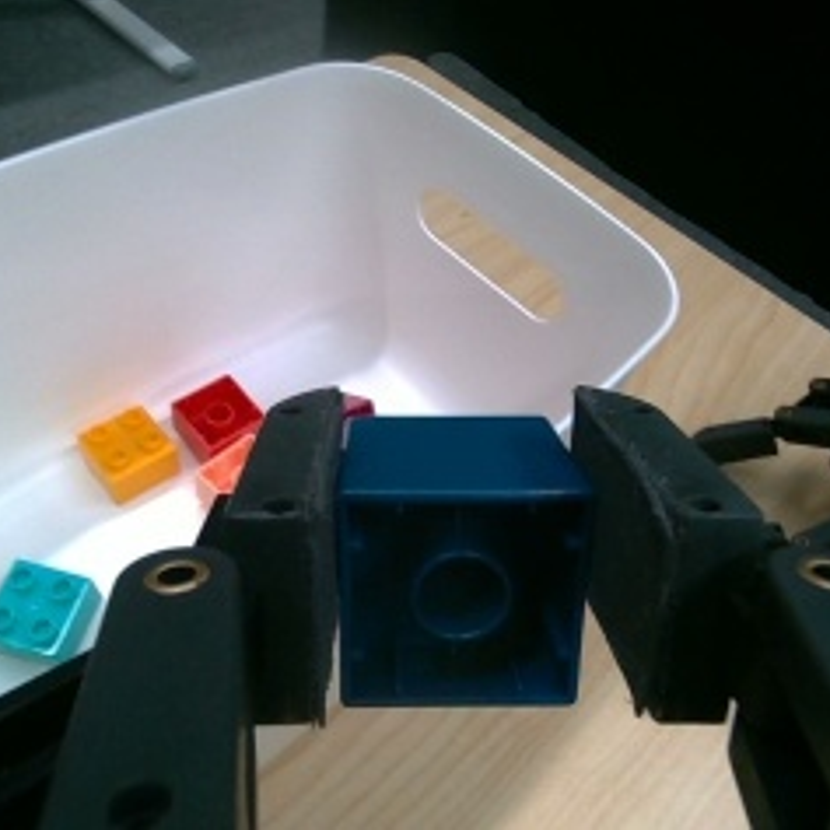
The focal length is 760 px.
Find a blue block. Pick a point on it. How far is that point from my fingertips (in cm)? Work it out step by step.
Where the fingertips would meet: at (447, 461), depth ≈ 11.4 cm
Blue block: at (467, 492), depth ≈ 9.1 cm
Forward = object depth - fingertip depth = 9.1 - 11.4 = -2.3 cm
Right of the fingertips ≈ 0.1 cm
Down from the fingertips ≈ 0.2 cm
Straight-line distance = sqrt(forward^2 + right^2 + down^2) = sqrt((-2.3)^2 + 0.1^2 + 0.2^2) = 2.3 cm
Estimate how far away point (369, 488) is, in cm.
9.1
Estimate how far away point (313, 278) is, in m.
0.389
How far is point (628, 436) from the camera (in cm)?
8.9
